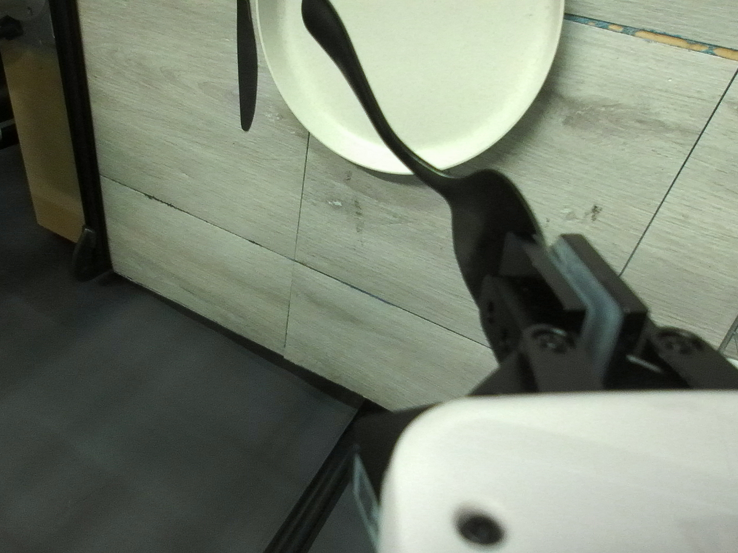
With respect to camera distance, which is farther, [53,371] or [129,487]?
[53,371]

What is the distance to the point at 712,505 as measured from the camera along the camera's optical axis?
0.070m

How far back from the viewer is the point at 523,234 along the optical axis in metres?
0.150

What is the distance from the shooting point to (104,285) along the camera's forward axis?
83.0 cm

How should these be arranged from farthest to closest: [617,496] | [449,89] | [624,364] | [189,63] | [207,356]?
[207,356] → [189,63] → [449,89] → [624,364] → [617,496]

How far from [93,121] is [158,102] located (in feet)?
0.407

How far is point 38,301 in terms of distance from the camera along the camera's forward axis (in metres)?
0.776

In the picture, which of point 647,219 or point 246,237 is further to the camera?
point 246,237

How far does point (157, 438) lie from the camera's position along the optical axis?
0.682 m

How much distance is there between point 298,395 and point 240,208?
0.980ft

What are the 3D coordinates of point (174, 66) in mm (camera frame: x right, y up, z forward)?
(-207, 224, 573)

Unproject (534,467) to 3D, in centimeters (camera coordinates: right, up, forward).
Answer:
(2.1, -2.5, 7.3)

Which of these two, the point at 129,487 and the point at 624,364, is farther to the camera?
the point at 129,487

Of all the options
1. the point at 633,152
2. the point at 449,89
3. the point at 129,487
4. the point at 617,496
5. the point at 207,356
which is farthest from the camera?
the point at 207,356

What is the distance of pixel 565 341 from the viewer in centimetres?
11.8

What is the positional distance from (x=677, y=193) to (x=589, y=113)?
0.289ft

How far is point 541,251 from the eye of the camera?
0.473 feet

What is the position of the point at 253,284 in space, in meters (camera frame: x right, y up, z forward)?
(-0.147, -0.010, 0.694)

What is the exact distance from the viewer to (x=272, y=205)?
613 mm

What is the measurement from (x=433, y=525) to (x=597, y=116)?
424mm

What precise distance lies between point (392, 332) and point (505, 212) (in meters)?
0.481

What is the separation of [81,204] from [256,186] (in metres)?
0.300

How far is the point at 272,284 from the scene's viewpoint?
67.8 centimetres
